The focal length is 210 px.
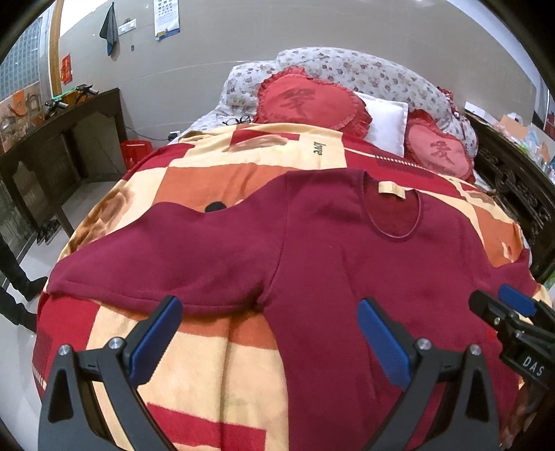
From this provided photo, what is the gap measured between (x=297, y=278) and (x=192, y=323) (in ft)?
0.392

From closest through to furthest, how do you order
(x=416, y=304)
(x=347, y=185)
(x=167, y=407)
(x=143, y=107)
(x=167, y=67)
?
(x=167, y=407) < (x=416, y=304) < (x=347, y=185) < (x=167, y=67) < (x=143, y=107)

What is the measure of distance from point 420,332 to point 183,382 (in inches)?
10.28

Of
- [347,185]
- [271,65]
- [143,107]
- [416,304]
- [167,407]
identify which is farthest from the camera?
[143,107]

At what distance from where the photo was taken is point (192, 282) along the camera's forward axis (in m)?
0.209

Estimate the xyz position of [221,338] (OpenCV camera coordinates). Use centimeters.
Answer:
(-4.7, 10.0, 18.9)

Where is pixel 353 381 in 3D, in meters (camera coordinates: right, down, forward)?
(0.081, 0.138, 0.157)

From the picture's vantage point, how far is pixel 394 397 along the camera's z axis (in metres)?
0.138

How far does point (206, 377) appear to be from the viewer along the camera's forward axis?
0.160 m

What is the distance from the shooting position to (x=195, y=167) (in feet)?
1.138

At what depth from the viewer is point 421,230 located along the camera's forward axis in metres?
0.260

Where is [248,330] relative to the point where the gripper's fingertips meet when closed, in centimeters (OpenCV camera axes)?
(-2.0, 6.2, 7.3)

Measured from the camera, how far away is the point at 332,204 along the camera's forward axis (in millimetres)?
283

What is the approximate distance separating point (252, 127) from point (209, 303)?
0.420m

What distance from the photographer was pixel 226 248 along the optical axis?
23.0cm

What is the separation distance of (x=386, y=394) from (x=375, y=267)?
15.6 cm

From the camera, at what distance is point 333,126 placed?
603mm

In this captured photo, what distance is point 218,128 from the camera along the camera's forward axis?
0.510 meters

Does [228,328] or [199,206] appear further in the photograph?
[199,206]

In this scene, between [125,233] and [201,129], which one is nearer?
[125,233]

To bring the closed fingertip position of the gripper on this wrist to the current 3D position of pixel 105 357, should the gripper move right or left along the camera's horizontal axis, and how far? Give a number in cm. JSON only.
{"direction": "left", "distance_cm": 6.1}

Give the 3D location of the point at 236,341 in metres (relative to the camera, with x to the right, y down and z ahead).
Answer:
(-0.032, 0.106, 0.194)

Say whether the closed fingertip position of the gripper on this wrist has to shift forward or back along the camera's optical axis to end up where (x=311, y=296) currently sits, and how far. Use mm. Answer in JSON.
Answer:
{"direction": "forward", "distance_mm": 72}

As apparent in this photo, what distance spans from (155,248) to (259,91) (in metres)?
0.815

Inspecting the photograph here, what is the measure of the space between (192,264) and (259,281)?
0.242ft

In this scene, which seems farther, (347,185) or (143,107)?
(143,107)

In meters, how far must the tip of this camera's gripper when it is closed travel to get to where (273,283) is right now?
0.085
